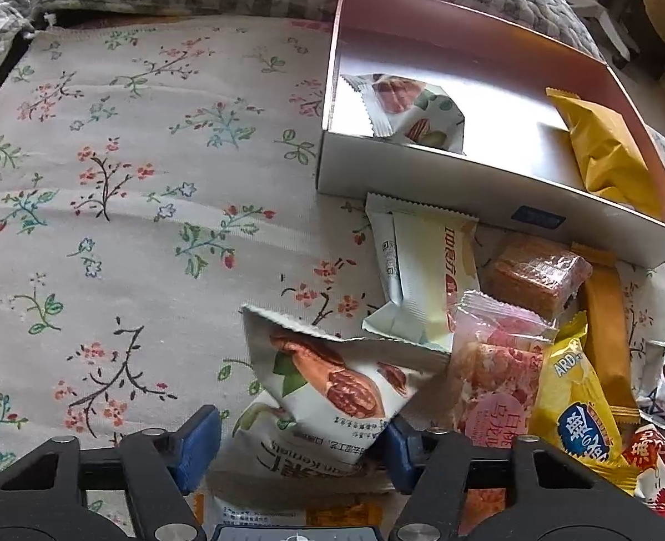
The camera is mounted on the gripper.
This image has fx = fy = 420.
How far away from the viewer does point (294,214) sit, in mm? 211
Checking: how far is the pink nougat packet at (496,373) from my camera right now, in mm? 145
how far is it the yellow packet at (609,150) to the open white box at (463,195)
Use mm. 129
